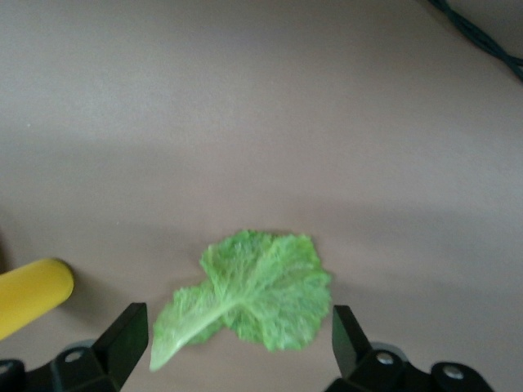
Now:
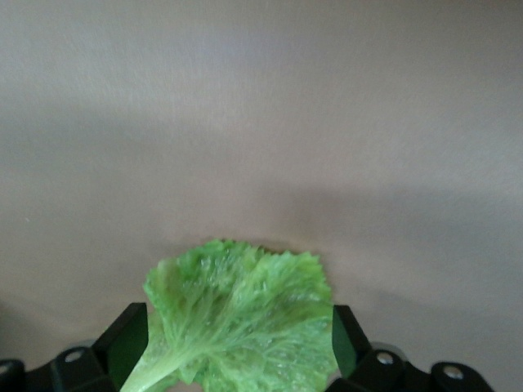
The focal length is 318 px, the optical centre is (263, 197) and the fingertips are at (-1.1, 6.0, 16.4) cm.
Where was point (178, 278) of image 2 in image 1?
[220, 256]
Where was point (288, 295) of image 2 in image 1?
[293, 264]
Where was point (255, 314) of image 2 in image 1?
[272, 276]
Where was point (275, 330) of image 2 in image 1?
[285, 286]
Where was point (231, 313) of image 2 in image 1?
[256, 277]
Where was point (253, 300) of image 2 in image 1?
[270, 267]
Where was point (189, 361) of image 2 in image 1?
[229, 310]
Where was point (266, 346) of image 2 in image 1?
[280, 298]
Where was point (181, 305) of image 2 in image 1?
[223, 274]
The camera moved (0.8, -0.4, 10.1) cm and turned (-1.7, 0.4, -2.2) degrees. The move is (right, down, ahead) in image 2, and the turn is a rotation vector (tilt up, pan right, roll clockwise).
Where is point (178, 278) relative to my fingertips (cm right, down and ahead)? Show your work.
In image 1: (220, 256)
Lens distortion: small
With the camera's turn undone = (220, 256) rotated by (1.7, -0.4, 2.2) degrees = (216, 245)
Disparity in x = 216 − 178 = 38 px
Pixels from centre = 216 − 263 = -47 px
Depth = (focal length × move right − pixels from centre × move ahead) / disparity = (318 × 0.8 − (-47) × 10.1) / 38 = (254.4 − (-474.7)) / 38 = 729.1 / 38 = 19.2 cm
Right of the camera = (x − centre x) × depth / focal length = (178 − 263) × 19.2 / 318 = -5.1 cm
Down from the camera = (y − centre y) × depth / focal length = (278 − 197) × 19.2 / 318 = 4.9 cm
Offset = (right, down, depth) − fingertips = (-5.1, 4.9, 19.2) − (-1.1, 6.0, 16.4) = (-4.0, -1.1, 2.8) cm
Between the fingers? no
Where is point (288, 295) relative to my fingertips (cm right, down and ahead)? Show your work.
In image 1: (293, 264)
Lens distortion: small
With the camera's turn undone = (293, 264) rotated by (1.7, -0.4, 2.2) degrees = (288, 255)
Disparity in y = 255 − 295 = -40 px
Pixels from centre = 255 − 197 = 58 px
Depth = (focal length × move down − pixels from centre × move ahead) / disparity = (318 × (-0.4) − 58 × 10.1) / (-40) = (-127.2 − 585.8) / (-40) = -713 / (-40) = 17.8 cm
Right of the camera = (x − centre x) × depth / focal length = (288 − 263) × 17.8 / 318 = 1.4 cm
Down from the camera = (y − centre y) × depth / focal length = (295 − 197) × 17.8 / 318 = 5.5 cm
Offset = (right, down, depth) − fingertips = (1.4, 5.5, 17.8) − (-1.1, 6.0, 16.4) = (2.5, -0.5, 1.4) cm
Between the fingers? maybe
